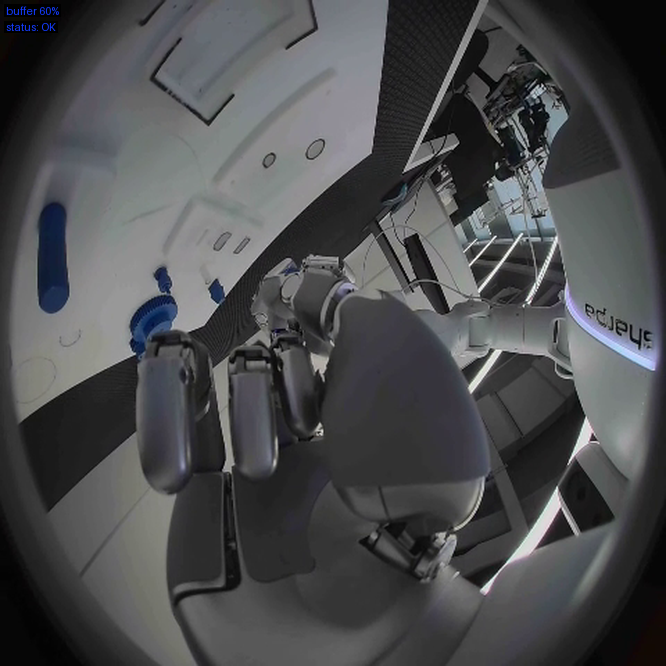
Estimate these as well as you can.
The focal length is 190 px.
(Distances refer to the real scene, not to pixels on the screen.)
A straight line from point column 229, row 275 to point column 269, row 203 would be 119 millimeters long.
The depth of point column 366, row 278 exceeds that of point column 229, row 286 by 1255 millimeters.
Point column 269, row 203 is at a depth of 183 millimeters.
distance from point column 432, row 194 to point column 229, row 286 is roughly 1576 millimeters
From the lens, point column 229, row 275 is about 255 millimeters away.
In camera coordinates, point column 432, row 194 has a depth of 1205 millimeters.
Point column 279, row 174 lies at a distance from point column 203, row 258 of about 108 millimeters.
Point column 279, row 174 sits 152 millimeters from the camera.
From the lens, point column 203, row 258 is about 173 millimeters away.
